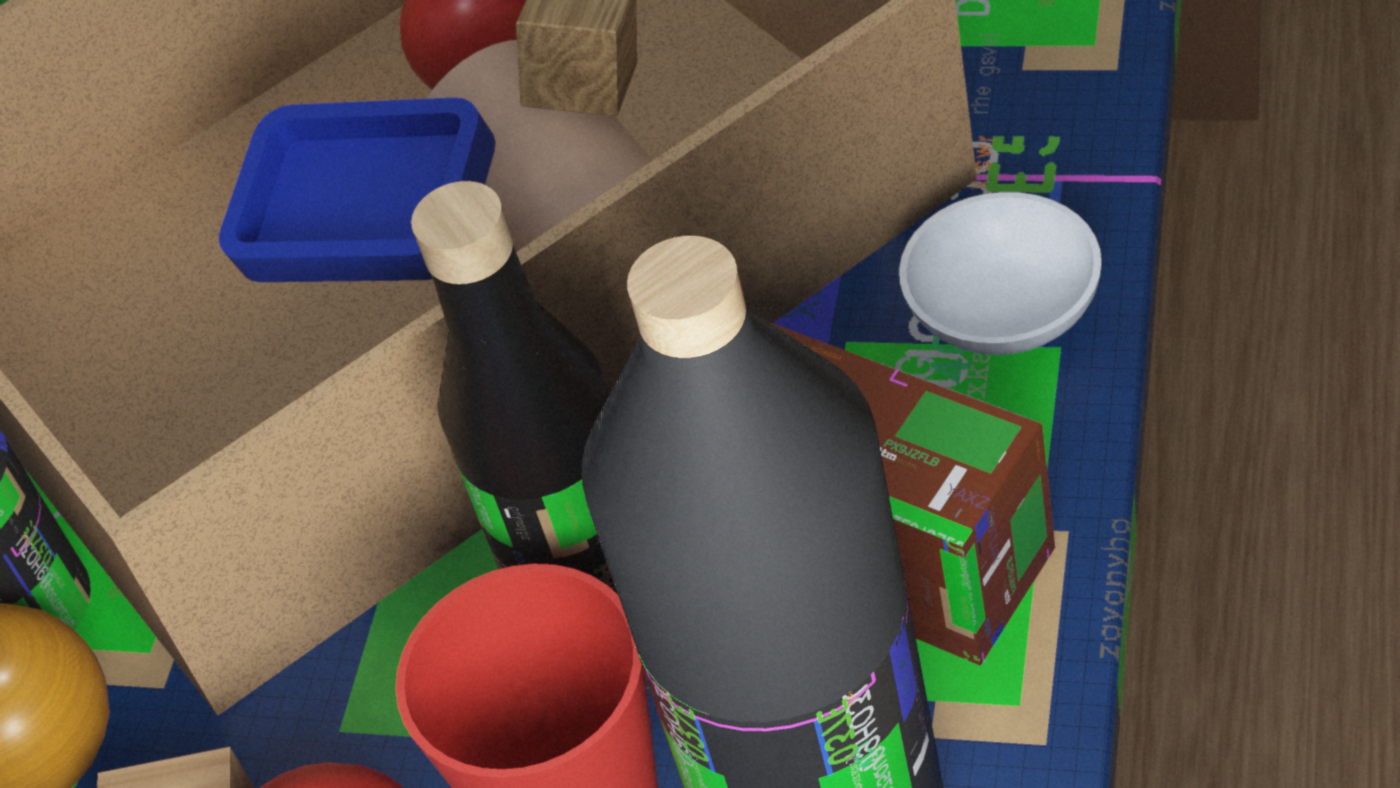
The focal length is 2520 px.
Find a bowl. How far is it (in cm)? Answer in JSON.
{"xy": [1000, 272], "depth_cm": 106.9}
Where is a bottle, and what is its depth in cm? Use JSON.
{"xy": [755, 544], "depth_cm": 70.8}
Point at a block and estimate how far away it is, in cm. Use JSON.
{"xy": [576, 54], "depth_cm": 103.4}
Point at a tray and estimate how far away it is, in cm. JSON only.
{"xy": [348, 187], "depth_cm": 106.1}
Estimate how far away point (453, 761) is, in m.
0.839
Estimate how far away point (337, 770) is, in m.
0.890
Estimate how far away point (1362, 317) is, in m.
2.021
